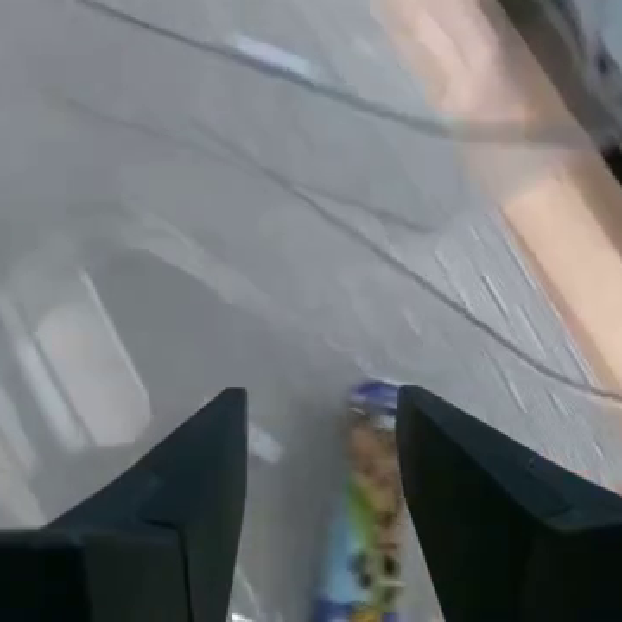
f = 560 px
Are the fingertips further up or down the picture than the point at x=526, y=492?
Up.
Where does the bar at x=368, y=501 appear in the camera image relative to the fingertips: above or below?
Below.
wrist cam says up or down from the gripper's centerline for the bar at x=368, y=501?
down
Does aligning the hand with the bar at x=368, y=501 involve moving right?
Yes.
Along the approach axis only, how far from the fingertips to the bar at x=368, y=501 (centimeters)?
9.8
